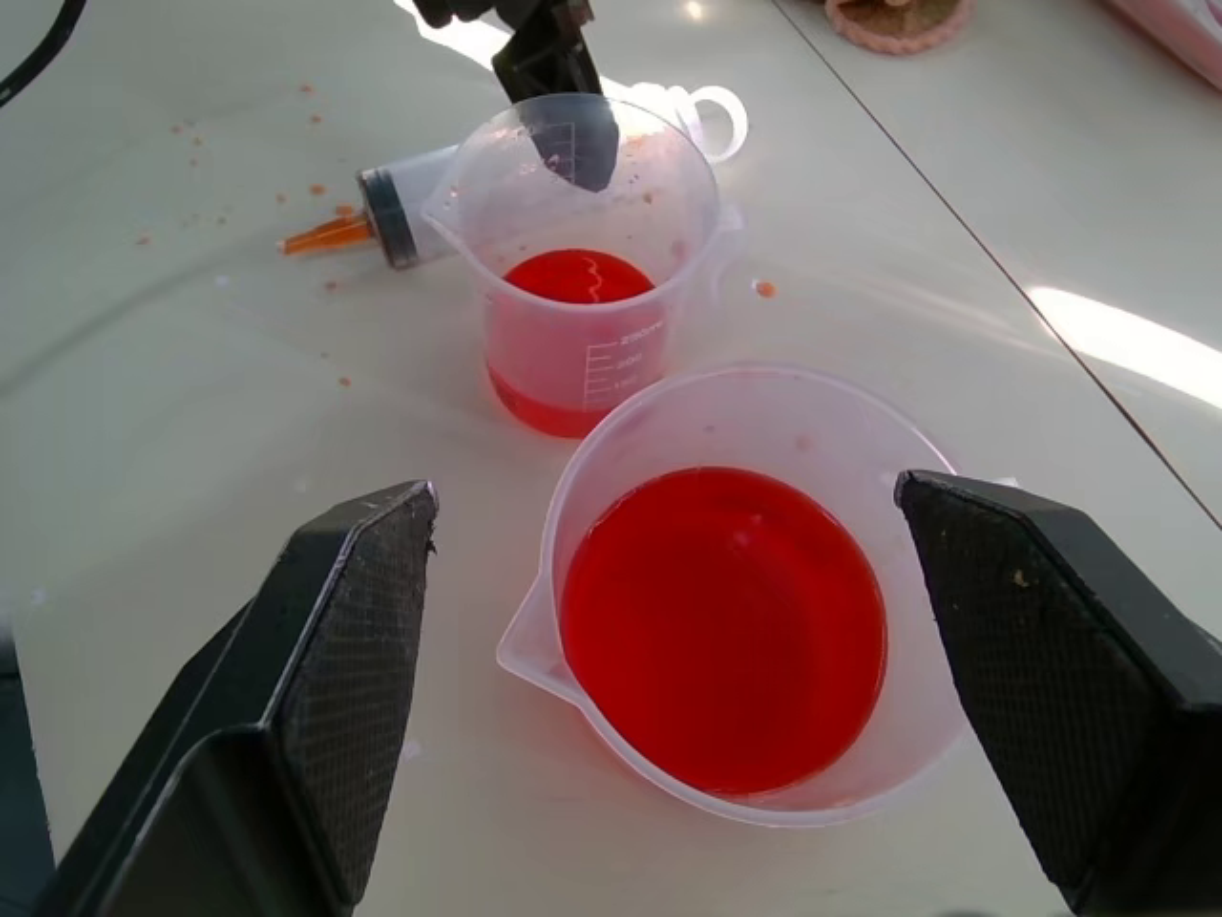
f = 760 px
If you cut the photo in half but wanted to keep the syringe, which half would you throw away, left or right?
right
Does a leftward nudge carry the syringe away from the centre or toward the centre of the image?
away from the centre
